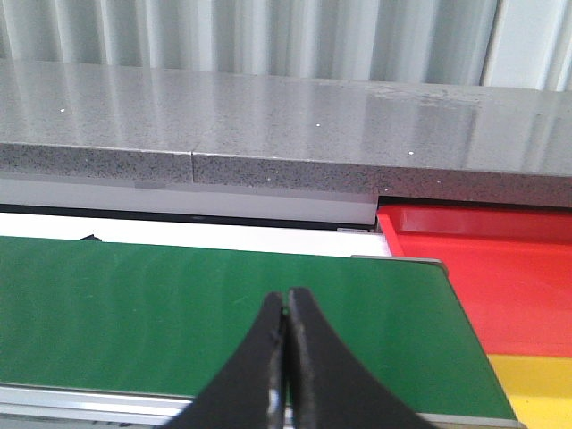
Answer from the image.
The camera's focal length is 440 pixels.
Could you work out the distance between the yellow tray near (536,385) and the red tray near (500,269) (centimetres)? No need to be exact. 18 cm
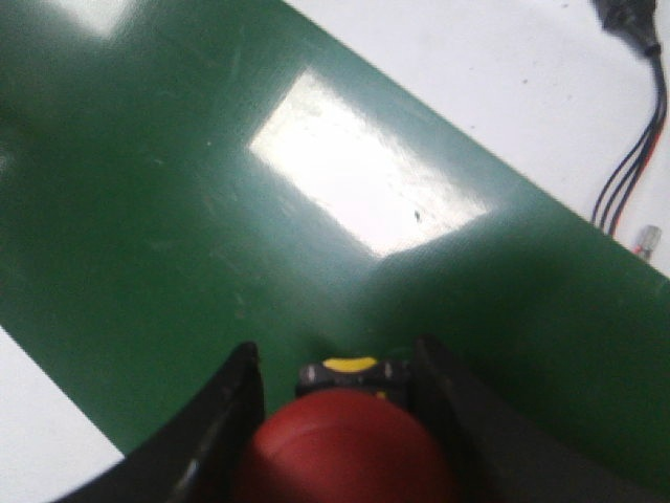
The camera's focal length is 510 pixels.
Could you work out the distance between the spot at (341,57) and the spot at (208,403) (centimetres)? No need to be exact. 12 cm
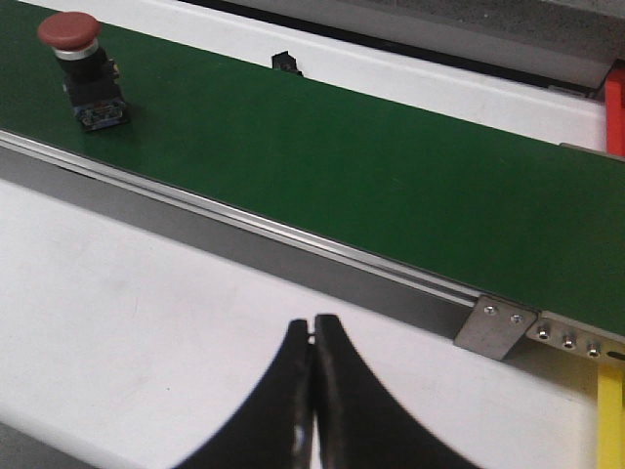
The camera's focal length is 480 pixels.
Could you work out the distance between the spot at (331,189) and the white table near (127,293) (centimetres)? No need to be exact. 17 cm
